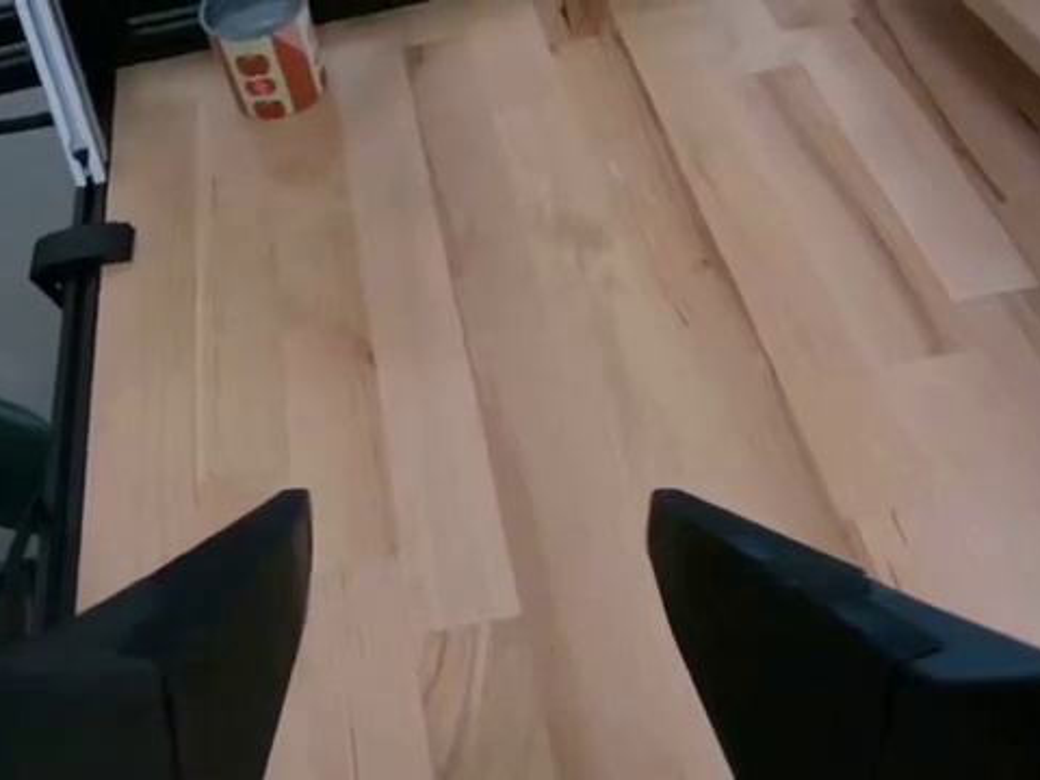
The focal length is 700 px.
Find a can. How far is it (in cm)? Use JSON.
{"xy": [263, 40], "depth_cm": 40.4}
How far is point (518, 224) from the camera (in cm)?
38.5
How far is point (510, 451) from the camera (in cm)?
32.4
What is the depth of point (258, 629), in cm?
7.9
